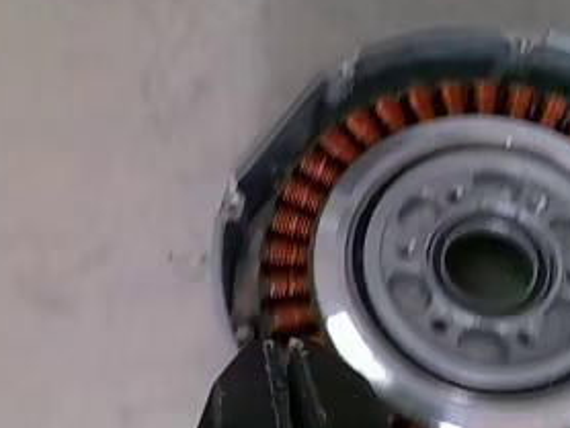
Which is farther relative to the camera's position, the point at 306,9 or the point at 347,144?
the point at 306,9

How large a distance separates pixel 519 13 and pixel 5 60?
0.118 metres

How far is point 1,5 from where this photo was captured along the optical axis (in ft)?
0.623

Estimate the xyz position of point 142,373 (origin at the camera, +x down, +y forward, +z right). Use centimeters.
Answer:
(3.0, 15.1, -2.7)

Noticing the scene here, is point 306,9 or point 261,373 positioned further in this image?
point 306,9

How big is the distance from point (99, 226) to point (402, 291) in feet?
0.216

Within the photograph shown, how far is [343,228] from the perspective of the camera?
137 millimetres

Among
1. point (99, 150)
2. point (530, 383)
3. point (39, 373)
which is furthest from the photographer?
point (99, 150)

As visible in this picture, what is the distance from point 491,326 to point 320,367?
5.2 cm

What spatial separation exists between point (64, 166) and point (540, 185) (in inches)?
3.74

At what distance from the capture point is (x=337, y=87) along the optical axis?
15.1 cm

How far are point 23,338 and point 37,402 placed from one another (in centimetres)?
1.3

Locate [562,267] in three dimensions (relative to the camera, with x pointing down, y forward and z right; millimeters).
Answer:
(9, 135, 44)

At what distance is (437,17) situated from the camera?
0.189 metres

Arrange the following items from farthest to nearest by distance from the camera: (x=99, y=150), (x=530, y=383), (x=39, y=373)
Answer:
(x=99, y=150) > (x=39, y=373) > (x=530, y=383)

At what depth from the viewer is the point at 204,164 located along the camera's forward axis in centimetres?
17.2

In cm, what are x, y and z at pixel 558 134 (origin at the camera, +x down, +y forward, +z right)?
(-1.4, 14.7, 4.7)

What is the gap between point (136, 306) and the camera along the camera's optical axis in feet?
0.516

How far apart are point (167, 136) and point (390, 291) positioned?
0.217 feet

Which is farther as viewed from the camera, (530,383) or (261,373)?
(530,383)

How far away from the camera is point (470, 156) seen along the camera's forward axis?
0.144 meters

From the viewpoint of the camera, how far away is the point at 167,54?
0.603 ft

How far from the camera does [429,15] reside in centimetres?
18.9
